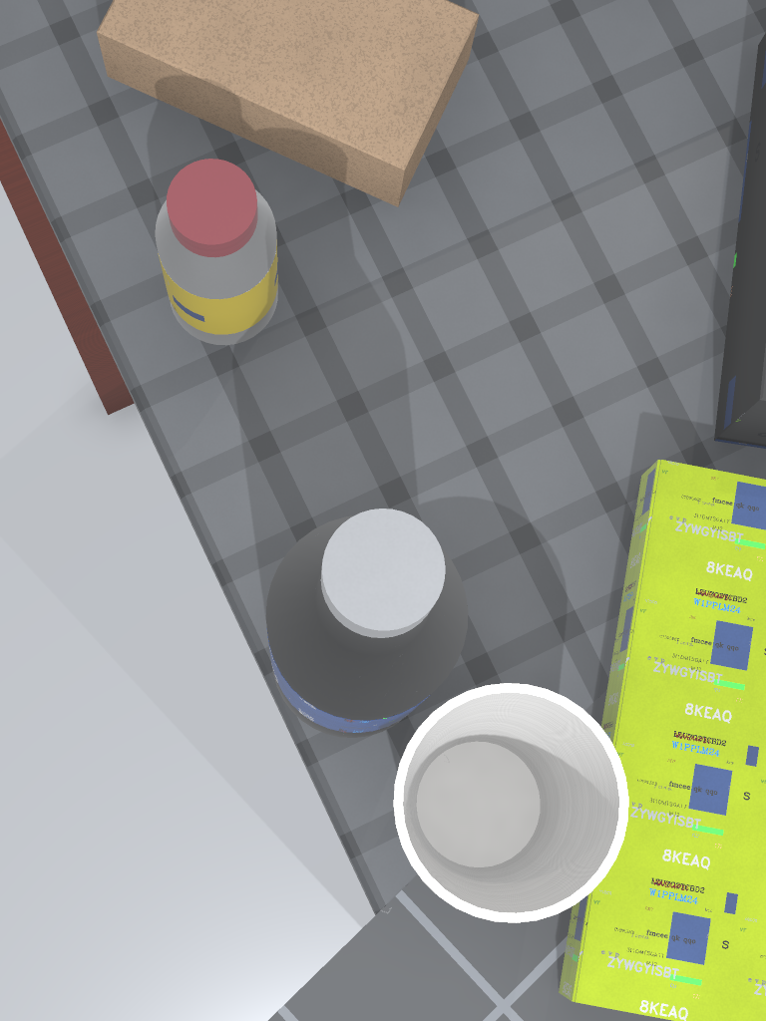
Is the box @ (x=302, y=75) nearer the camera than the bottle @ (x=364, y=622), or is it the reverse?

the bottle

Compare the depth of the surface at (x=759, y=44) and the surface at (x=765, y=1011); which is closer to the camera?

the surface at (x=765, y=1011)

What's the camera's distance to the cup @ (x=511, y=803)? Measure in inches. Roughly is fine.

25 inches

